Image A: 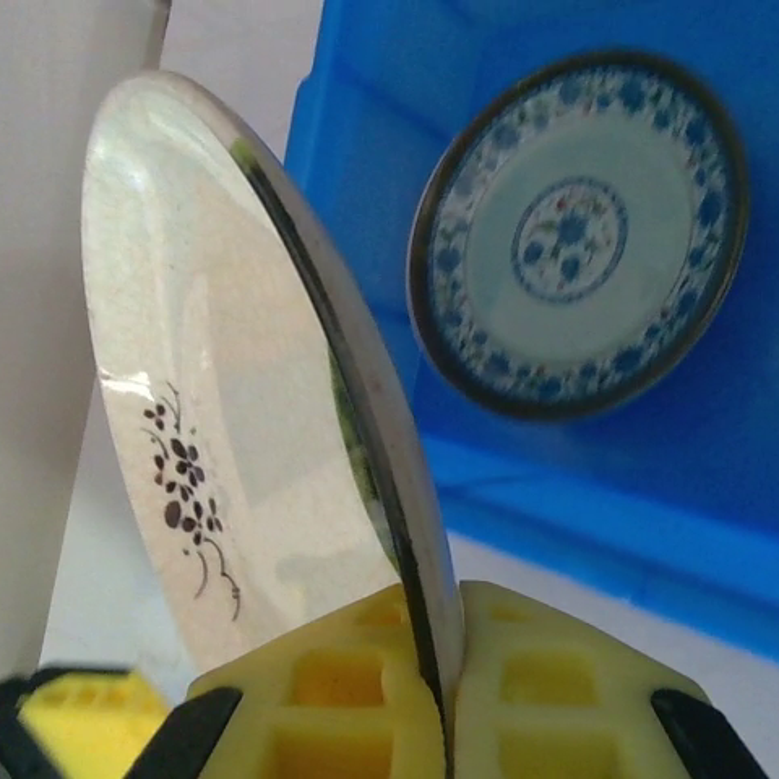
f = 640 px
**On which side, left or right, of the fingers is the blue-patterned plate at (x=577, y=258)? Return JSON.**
{"value": "right"}

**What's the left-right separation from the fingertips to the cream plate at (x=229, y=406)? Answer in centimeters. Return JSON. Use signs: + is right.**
{"right_cm": -5.4}

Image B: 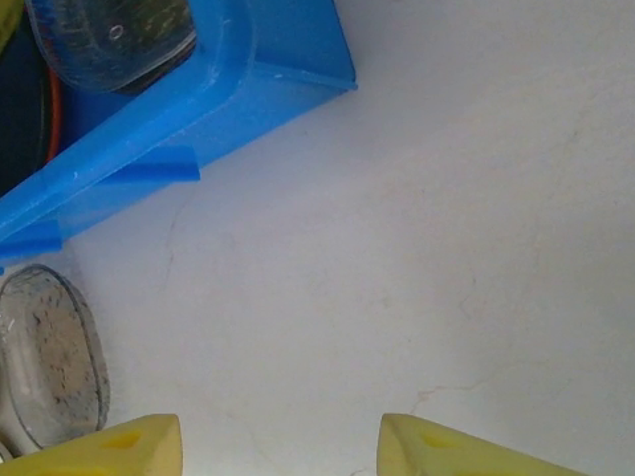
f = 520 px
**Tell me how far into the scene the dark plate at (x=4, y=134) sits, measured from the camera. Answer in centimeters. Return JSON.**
{"value_cm": 36.8}

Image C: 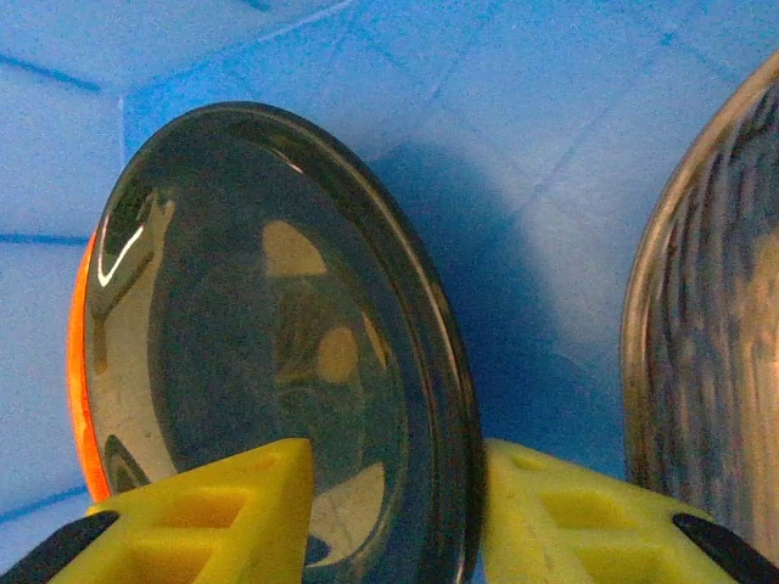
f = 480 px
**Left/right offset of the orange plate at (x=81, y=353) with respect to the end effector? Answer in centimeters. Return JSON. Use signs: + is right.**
{"right_cm": -10.3}

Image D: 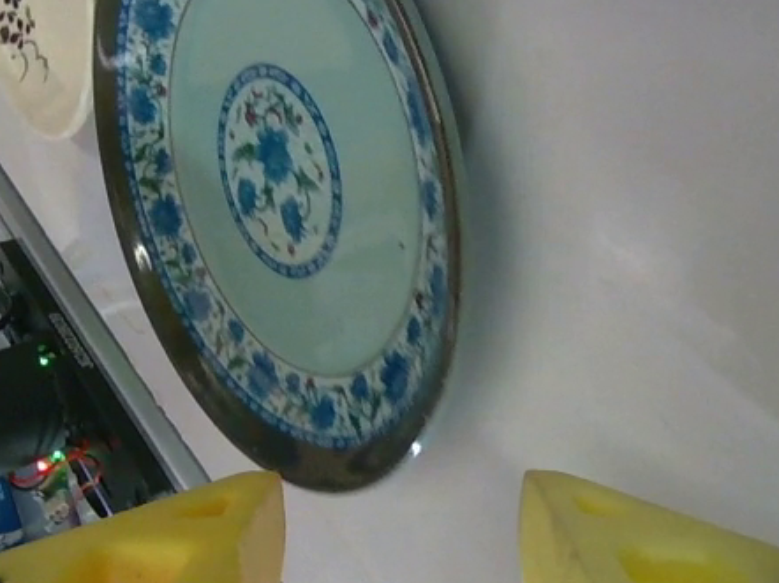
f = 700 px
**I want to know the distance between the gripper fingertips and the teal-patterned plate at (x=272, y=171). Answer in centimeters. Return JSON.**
{"value_cm": 10.0}

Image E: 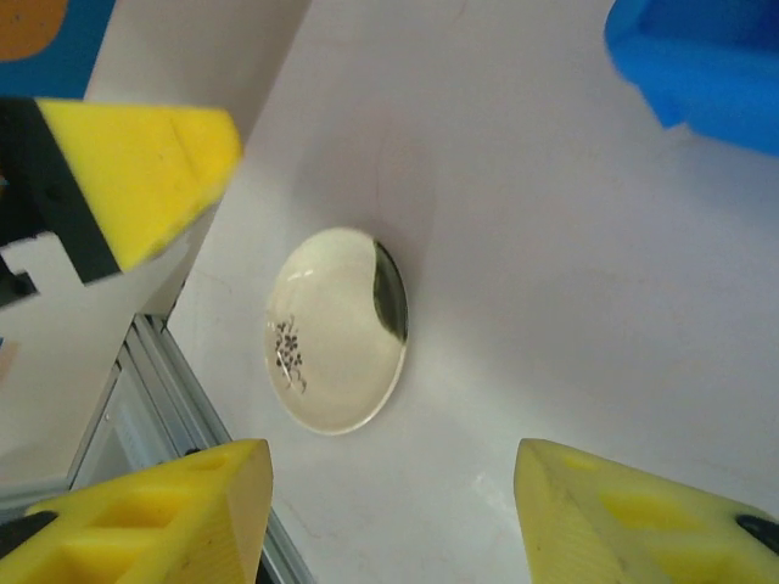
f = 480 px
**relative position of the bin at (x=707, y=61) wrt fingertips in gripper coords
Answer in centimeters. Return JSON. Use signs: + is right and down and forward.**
{"right_cm": 9.7, "down_cm": -7.0, "forward_cm": 9.5}

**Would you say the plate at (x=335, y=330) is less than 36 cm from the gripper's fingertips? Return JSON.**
{"value": true}

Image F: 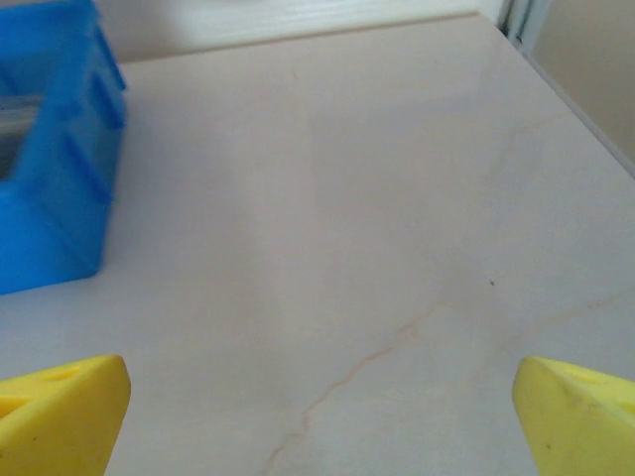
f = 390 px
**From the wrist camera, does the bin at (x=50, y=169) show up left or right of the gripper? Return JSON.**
{"value": "left"}

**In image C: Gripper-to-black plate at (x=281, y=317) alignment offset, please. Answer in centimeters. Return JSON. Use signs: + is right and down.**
{"right_cm": -2.8, "down_cm": -1.3}

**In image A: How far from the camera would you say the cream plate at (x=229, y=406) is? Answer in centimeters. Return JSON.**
{"value_cm": 15.9}

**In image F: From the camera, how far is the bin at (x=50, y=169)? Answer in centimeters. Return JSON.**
{"value_cm": 21.1}

